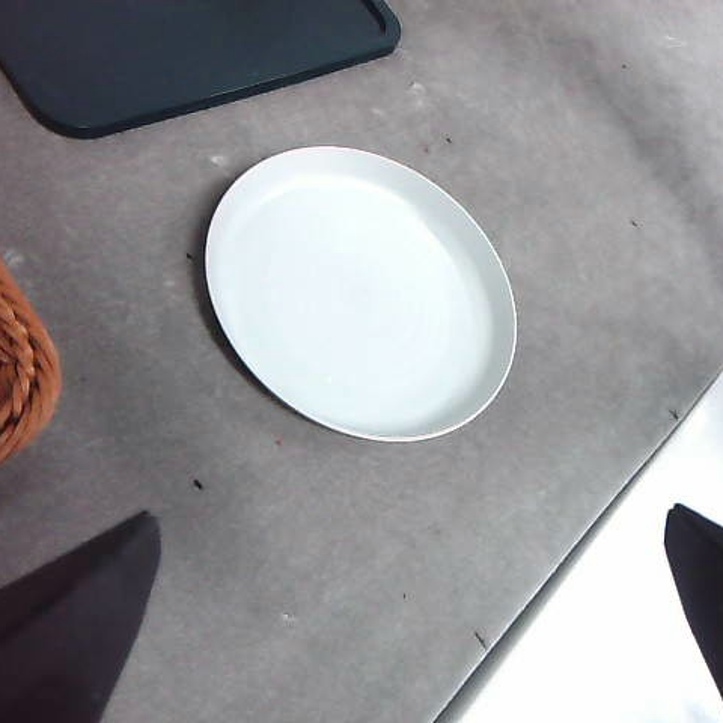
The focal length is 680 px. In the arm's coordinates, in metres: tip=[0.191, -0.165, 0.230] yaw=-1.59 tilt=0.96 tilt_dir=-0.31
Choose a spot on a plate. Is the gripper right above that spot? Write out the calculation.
Plate: pixel (362, 294)
Spot straight below the gripper: (230, 675)
Error right in the picture ~ 0.045 m
Error up in the picture ~ 0.203 m
Picture right, in the arm's axes = (cos(yaw), sin(yaw)) = (cos(-1.59), sin(-1.59)) = (-0.019, -1.000)
Picture up, in the arm's axes = (-sin(yaw), cos(yaw)) = (1.000, -0.019)
Move = error right * picture right + error up * picture up = 0.045 * (-0.019, -1.000) + 0.203 * (1.000, -0.019) = (0.202, -0.049) m
Target = tip + move = (0.191, -0.165) + (0.202, -0.049) = (0.393, -0.214) m
Distance to move = sqrt(0.202**2 + (-0.049)**2) = 0.208 m
Lined up (within 0.02 m)? 0.208 >= 0.02, so no
